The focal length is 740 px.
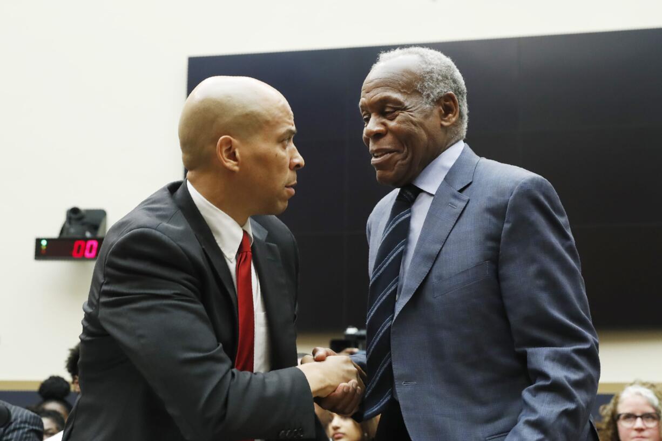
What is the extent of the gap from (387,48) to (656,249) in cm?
279

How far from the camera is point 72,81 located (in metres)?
7.36

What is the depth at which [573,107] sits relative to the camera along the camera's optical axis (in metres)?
6.13

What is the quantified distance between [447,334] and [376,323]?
0.22 meters

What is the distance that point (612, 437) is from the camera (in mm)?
4398

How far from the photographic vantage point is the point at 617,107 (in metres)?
6.07

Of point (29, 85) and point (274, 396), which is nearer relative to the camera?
point (274, 396)

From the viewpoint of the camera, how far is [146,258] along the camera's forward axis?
1.56 meters

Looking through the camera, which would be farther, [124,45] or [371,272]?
[124,45]

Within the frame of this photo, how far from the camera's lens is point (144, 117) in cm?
718

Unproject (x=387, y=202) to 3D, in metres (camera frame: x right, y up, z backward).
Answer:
(0.17, 0.05, -2.17)

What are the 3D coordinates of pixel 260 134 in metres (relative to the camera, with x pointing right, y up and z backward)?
(-0.17, 0.20, -1.75)

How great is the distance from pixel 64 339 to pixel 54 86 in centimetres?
249

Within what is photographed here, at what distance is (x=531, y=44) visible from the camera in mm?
6281

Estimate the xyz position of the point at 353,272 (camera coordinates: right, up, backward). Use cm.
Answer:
(19, -44, -628)

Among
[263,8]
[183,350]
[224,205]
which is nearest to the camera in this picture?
[183,350]

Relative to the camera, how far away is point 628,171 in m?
5.94

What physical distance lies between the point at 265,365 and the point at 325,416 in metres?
2.70

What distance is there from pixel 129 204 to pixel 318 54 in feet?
7.54

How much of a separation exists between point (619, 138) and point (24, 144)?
18.2 feet

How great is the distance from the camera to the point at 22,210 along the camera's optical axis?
7297 mm

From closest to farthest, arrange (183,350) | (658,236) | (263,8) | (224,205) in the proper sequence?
(183,350) < (224,205) < (658,236) < (263,8)

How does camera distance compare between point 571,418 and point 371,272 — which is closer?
point 571,418
